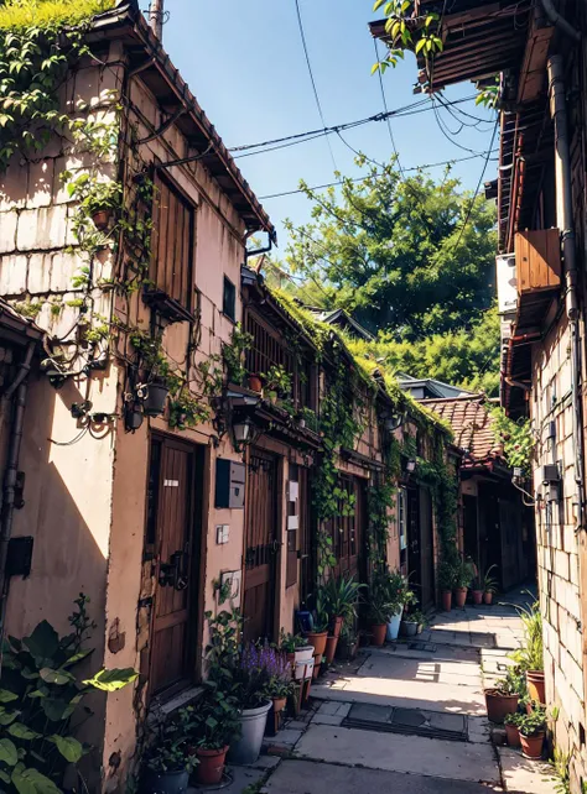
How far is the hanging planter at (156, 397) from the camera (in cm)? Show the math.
Opposite edges: (159, 383), (152, 416)
Actual span ≈ 25.5 cm
Apparent span = √((159 − 152)² + (416 − 383)²) = 34 px
Focal length ≈ 630 px
Depth = focal length × actual span / apparent span = 630 × 25.5 / 34 = 472.5 cm
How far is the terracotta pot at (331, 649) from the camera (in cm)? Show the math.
Opposite edges: (333, 636), (328, 665)
Actual span ≈ 39.8 cm
Apparent span = √((333 − 328)² + (665 − 636)²) = 29 px
Depth = focal length × actual span / apparent span = 630 × 39.8 / 29 = 864.6 cm
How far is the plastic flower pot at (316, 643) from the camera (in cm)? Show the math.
Opposite edges: (317, 632), (317, 655)
Actual span ≈ 29.1 cm
Apparent span = 655 − 632 = 23 px
Depth = focal length × actual span / apparent span = 630 × 29.1 / 23 = 797.1 cm
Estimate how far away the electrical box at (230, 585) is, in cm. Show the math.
Opposite edges: (231, 570), (231, 601)
Actual span ≈ 30.1 cm
Apparent span = 601 − 570 = 31 px
Depth = focal length × actual span / apparent span = 630 × 30.1 / 31 = 611.7 cm
